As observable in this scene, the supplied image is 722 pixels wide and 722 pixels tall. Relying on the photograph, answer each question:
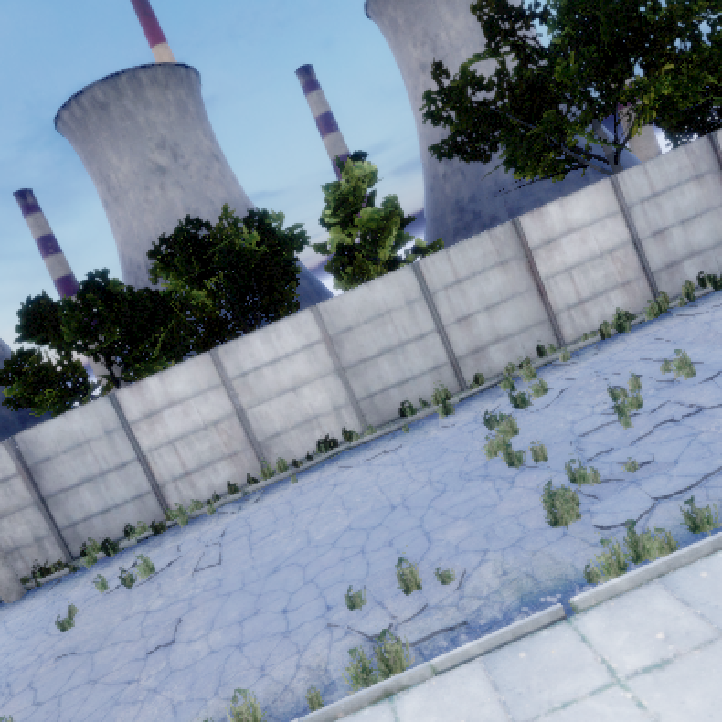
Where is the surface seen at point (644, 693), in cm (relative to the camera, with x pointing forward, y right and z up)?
(514, 234, -277)

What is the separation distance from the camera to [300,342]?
15.5 metres

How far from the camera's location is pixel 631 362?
13.0 meters

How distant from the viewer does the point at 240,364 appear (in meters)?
15.4

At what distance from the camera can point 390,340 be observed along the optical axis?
51.5 feet

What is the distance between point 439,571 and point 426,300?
8.85 meters

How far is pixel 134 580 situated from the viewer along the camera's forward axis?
12038 millimetres

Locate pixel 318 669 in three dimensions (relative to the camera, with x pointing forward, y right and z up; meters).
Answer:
(7.08, -0.53, -3.68)

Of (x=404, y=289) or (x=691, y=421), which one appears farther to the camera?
(x=404, y=289)

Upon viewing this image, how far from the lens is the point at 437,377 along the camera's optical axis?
16011 millimetres

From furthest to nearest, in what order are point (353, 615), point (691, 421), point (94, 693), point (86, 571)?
point (86, 571) → point (691, 421) → point (94, 693) → point (353, 615)

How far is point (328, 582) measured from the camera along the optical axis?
9007 millimetres

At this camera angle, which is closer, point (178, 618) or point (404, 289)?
point (178, 618)

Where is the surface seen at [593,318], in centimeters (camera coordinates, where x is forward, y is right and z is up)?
(1633, 625, 117)

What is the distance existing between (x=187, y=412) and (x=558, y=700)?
12.0 meters

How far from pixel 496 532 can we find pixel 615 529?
162 centimetres

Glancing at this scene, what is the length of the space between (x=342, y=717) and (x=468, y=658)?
144 cm

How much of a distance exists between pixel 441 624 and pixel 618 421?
204 inches

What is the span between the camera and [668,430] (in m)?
9.41

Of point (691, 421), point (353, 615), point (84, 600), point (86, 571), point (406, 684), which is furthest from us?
point (86, 571)

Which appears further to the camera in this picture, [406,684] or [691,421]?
[691,421]

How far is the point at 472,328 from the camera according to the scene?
15920 millimetres

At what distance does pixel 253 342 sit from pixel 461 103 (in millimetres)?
10742
